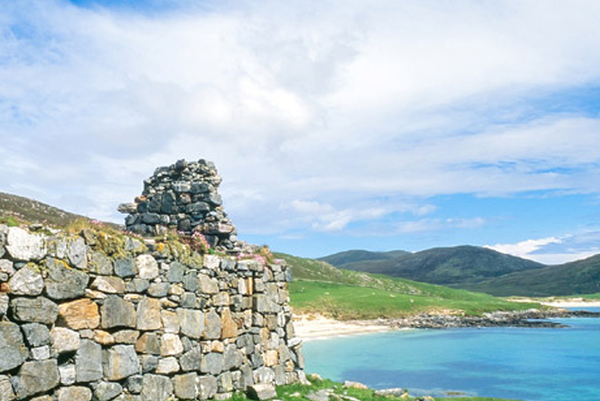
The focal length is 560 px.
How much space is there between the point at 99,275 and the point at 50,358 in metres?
2.42

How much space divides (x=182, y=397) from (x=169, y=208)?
8.04m

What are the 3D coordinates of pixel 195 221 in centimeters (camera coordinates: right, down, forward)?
(-389, 84, 2035)

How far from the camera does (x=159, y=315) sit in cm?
1439

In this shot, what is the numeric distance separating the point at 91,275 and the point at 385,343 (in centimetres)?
5760

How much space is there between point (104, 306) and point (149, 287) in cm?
167

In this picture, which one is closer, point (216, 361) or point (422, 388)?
point (216, 361)

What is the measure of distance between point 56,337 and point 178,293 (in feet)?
15.2

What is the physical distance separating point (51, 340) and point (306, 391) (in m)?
10.8

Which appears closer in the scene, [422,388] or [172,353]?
[172,353]

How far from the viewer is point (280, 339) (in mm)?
20468

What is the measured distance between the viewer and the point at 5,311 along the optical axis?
9.93 m

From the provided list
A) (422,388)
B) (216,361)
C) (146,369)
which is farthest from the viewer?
(422,388)

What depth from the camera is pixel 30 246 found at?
1090cm

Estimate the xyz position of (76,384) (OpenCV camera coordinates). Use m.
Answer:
(-5.03, 4.16, 11.49)

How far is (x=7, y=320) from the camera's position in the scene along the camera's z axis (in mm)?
9962

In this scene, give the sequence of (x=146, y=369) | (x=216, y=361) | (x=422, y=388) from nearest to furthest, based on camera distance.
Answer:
(x=146, y=369)
(x=216, y=361)
(x=422, y=388)

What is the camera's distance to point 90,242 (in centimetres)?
1259

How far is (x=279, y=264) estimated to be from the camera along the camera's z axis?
70.1 feet

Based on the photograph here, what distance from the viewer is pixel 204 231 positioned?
66.0 ft

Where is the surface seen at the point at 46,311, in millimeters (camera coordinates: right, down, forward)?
(-5359, 2336, 10853)

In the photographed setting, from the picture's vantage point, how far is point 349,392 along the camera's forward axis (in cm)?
2062
